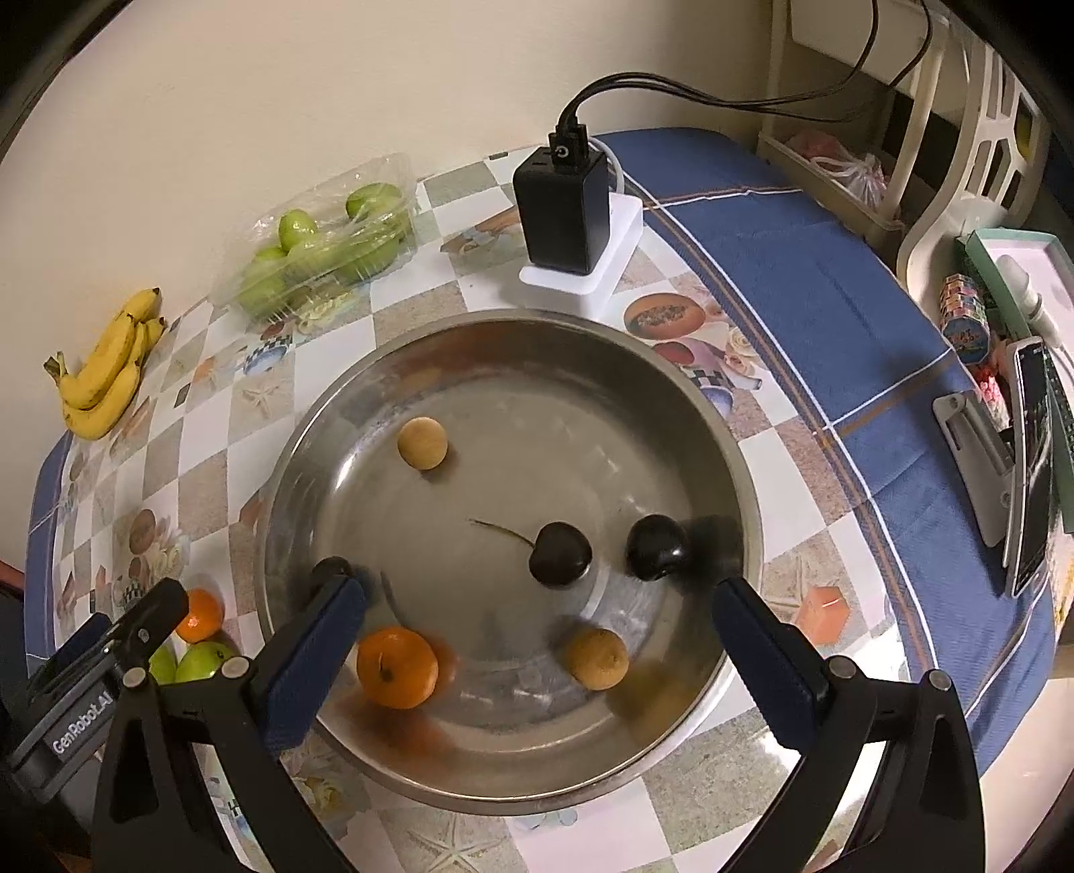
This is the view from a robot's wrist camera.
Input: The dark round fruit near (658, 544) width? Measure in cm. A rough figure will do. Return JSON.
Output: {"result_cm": 3}
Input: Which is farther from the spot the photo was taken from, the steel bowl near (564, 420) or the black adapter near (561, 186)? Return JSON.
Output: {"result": "steel bowl"}
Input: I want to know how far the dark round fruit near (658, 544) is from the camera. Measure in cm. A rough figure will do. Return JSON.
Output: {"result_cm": 16}
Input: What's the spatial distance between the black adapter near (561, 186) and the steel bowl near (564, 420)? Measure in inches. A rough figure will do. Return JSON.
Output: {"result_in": 5}
